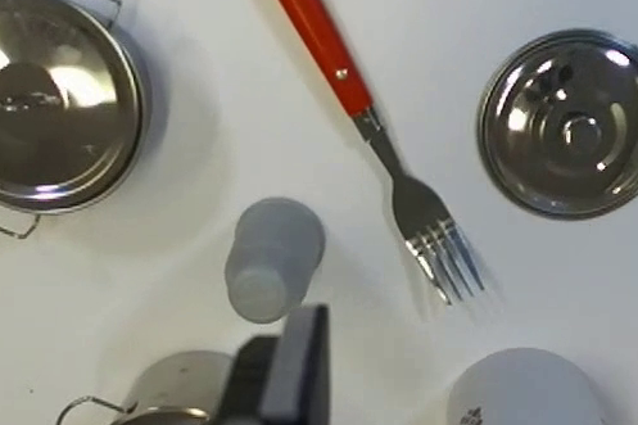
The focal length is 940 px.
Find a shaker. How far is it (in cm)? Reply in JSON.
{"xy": [276, 252], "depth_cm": 40.7}
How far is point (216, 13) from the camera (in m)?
0.43
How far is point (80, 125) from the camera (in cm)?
41.6
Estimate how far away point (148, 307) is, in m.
0.48
